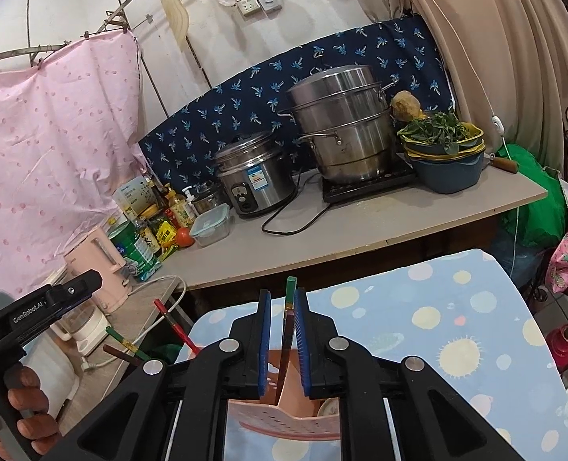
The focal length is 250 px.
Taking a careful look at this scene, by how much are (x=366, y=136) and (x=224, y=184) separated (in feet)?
1.62

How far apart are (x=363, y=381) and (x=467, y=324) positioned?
0.34 metres

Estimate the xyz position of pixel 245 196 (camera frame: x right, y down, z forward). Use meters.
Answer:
(-0.128, -0.114, 0.809)

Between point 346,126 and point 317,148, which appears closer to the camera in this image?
point 346,126

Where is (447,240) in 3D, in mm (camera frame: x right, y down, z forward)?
(462, 27, 591)

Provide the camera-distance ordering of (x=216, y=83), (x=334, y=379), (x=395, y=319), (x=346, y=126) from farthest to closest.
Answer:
(x=216, y=83) > (x=346, y=126) > (x=395, y=319) > (x=334, y=379)

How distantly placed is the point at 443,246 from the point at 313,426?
23.92 inches

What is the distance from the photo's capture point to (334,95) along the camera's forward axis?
0.55 metres

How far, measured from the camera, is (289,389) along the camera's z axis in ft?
0.71

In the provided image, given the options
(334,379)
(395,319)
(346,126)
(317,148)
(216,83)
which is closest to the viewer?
(334,379)

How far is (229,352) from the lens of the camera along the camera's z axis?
0.235ft

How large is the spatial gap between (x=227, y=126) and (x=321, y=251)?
0.74 meters

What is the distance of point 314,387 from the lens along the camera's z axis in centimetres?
6.2

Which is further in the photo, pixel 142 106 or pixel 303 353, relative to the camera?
pixel 142 106

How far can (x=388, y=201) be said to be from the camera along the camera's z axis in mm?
616

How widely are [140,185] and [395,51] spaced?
1.30 metres

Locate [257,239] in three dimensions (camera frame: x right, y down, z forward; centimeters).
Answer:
(-7.6, 2.7, 71.7)

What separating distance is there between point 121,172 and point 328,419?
1.23 m

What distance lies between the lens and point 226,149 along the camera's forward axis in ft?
2.54

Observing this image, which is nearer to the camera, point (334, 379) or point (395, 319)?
point (334, 379)

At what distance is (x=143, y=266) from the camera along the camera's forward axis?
0.77 metres

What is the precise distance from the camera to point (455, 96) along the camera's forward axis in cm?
65.9

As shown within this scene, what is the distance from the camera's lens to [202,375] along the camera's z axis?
0.197 ft
